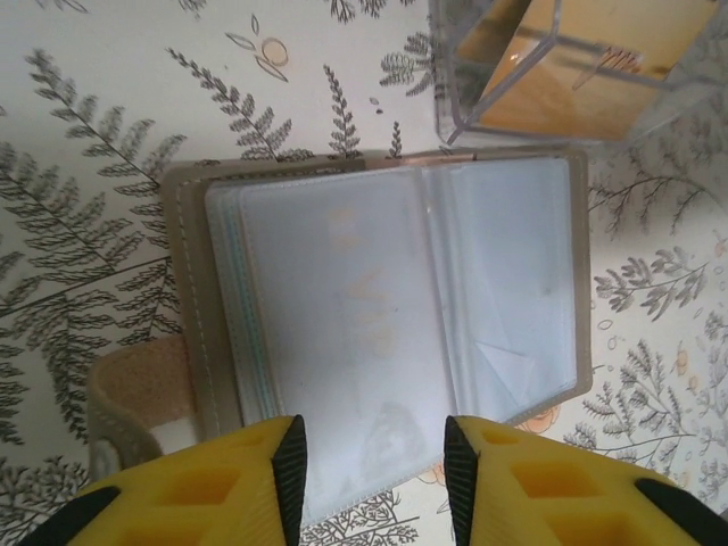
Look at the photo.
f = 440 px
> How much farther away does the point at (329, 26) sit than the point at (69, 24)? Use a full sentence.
From the viewpoint, the point at (329, 26) is farther than the point at (69, 24) by approximately 3.2 centimetres.
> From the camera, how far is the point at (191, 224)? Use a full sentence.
The point at (191, 224) lies at roughly 11.3 centimetres from the camera.
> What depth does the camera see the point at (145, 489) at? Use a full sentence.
The point at (145, 489) is at a depth of 6.3 centimetres.
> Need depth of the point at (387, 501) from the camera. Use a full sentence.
The image puts the point at (387, 501) at a depth of 14.7 centimetres.
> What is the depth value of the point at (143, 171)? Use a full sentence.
The point at (143, 171) appears at a camera distance of 10.8 centimetres.
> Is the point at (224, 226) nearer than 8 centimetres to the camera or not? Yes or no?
No.
